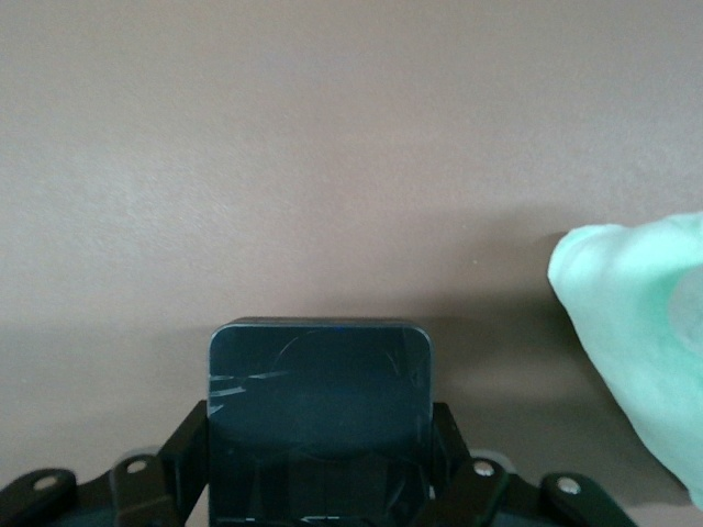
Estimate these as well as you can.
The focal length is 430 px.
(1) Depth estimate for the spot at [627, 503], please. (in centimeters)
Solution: 19.0 centimeters
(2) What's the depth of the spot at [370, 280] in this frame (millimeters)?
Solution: 187 millimeters
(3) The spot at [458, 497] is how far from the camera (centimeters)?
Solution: 9.6 centimeters
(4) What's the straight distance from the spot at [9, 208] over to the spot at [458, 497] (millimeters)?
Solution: 209 millimeters
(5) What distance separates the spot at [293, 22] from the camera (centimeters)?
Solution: 18.6 centimeters
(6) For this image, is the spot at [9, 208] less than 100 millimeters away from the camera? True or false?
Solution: False
